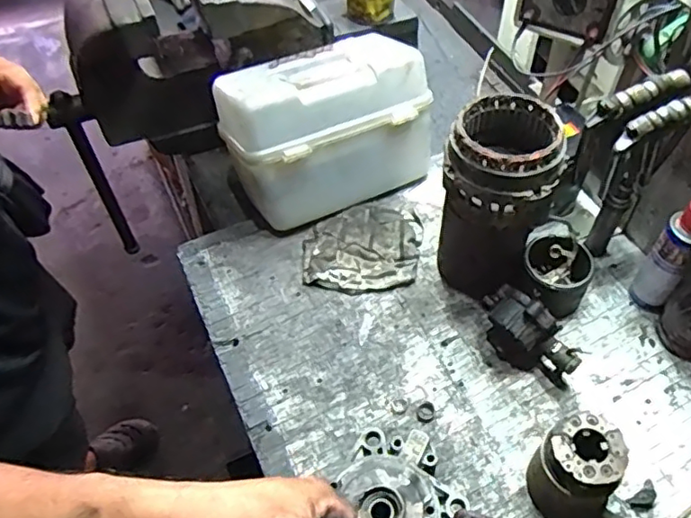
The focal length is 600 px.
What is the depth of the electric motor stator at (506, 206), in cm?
73.0
